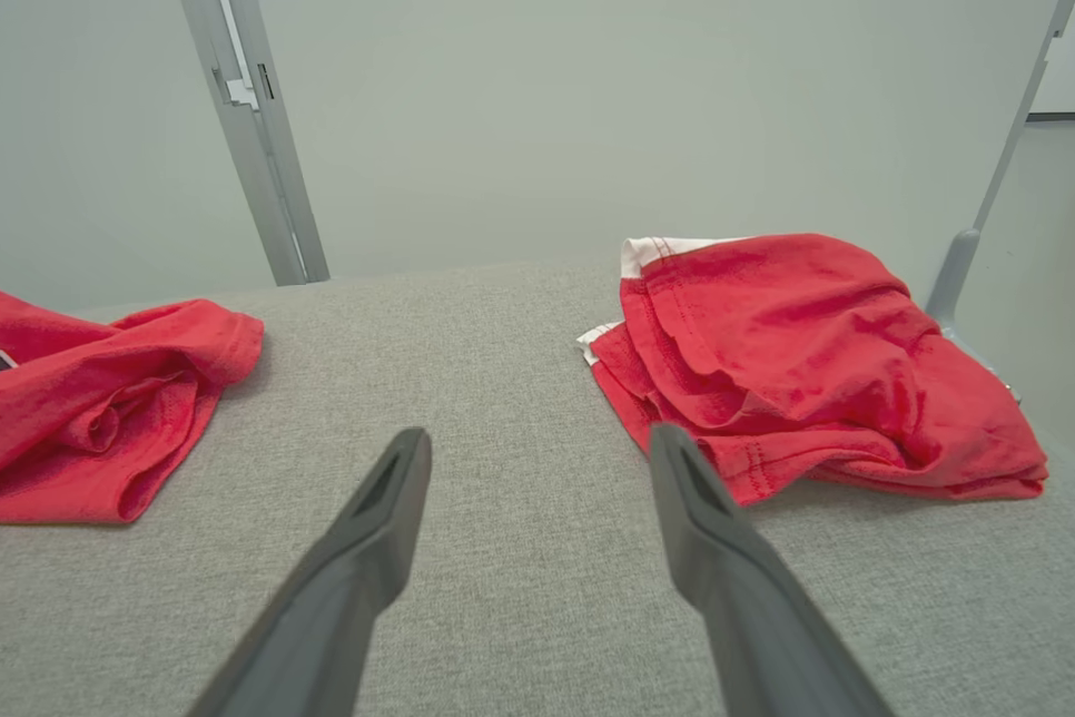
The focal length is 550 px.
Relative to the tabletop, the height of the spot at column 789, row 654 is 5 inches.
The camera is 7 inches above the tabletop.
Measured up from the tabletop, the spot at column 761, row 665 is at 5 inches.
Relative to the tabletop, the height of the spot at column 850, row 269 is 2 inches.
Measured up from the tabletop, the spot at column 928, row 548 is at 0 inches.
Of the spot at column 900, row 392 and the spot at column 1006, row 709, the spot at column 900, row 392 is higher.
